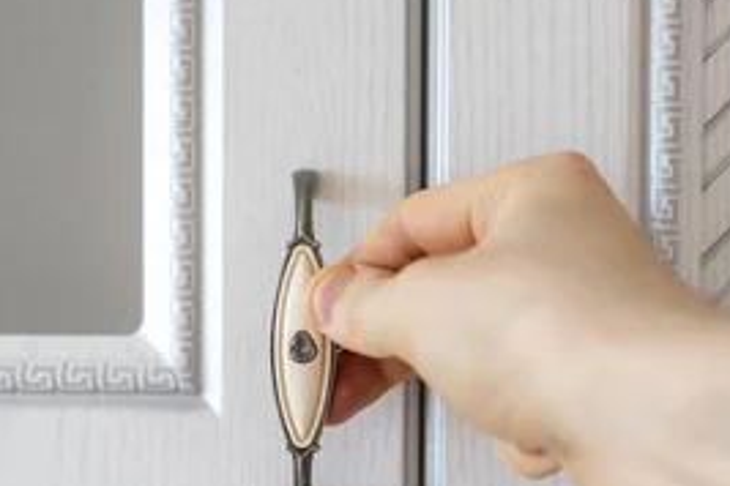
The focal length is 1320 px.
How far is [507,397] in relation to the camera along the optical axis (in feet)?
1.35

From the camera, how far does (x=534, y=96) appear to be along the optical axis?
0.46 meters

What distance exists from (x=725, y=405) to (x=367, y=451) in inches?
5.4

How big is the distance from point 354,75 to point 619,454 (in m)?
0.16

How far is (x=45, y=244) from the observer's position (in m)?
0.47

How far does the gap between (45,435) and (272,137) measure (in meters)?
0.13

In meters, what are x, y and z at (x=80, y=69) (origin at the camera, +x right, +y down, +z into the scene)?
(-0.10, -0.06, 0.48)

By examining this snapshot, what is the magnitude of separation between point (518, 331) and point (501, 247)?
0.10 feet

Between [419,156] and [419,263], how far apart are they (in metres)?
0.05

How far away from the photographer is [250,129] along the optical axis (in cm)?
45

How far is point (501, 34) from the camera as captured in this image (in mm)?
460

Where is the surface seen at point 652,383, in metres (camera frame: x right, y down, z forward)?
(0.08, 0.04, 0.37)

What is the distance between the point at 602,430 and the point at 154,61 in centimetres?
20

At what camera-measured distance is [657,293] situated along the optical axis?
401 mm

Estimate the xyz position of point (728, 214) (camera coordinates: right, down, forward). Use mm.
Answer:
(126, -10, 477)

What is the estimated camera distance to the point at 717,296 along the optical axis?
48 centimetres

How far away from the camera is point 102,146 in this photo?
0.48m

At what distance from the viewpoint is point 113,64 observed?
477mm
